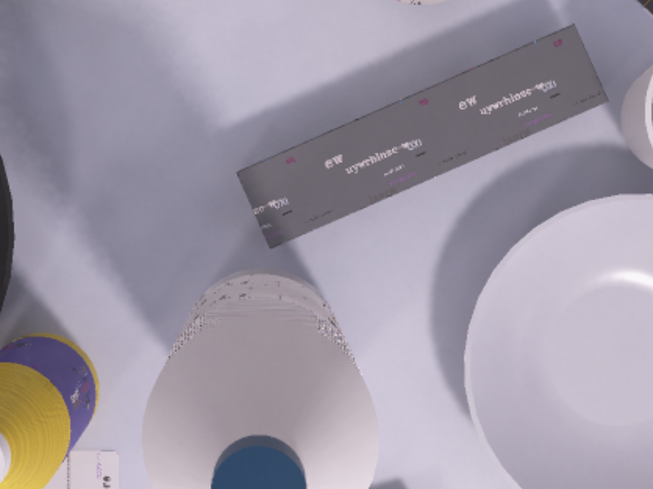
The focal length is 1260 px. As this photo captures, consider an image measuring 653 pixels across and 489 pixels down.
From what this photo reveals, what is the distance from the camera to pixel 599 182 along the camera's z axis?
707mm

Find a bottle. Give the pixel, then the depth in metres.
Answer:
(261,419), 0.421 metres

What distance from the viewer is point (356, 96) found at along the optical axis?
0.697m

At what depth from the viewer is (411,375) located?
70.9 centimetres

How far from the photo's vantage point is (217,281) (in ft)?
2.281

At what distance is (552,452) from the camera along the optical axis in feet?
2.298

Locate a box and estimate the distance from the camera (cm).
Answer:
[422, 136], 66.4 cm

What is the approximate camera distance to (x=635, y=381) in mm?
710

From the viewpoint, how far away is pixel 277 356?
0.451 metres

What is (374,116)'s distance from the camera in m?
0.662
